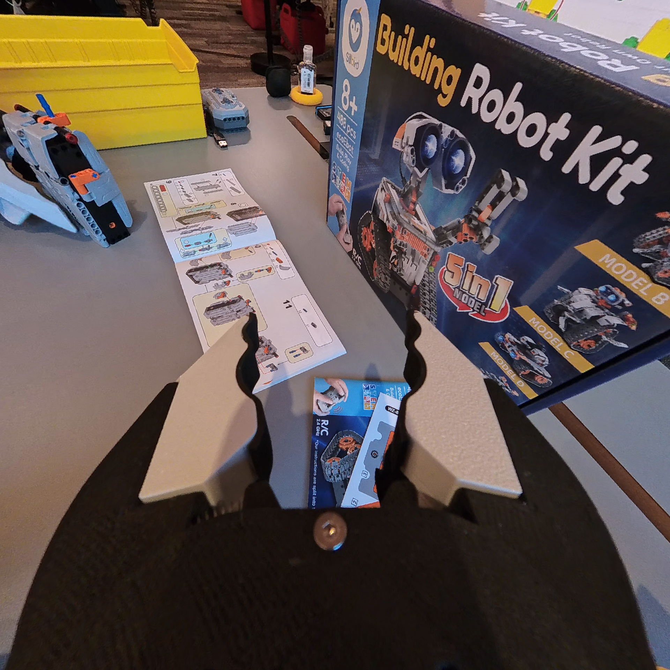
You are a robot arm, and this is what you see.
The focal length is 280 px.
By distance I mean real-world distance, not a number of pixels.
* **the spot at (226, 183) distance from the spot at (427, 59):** 34.0 centimetres.
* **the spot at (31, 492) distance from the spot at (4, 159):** 35.6 centimetres.
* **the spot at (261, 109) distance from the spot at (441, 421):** 71.9 centimetres.
